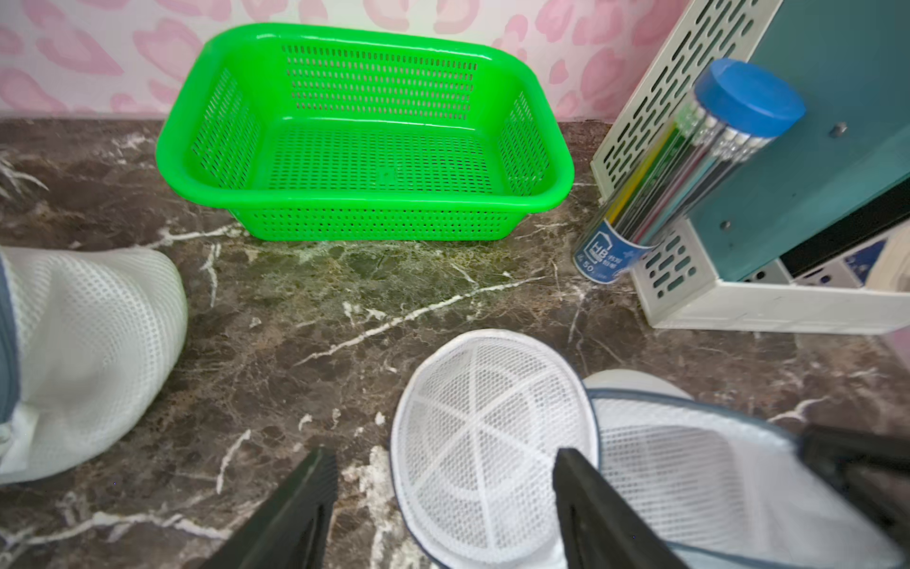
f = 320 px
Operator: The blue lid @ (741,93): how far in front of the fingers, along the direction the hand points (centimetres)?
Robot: 17.9
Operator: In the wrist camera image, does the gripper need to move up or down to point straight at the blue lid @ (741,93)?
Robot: up
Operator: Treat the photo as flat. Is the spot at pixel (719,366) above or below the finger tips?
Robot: above
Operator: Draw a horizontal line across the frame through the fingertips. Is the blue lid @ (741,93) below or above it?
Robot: above
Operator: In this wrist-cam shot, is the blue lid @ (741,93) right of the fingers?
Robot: yes
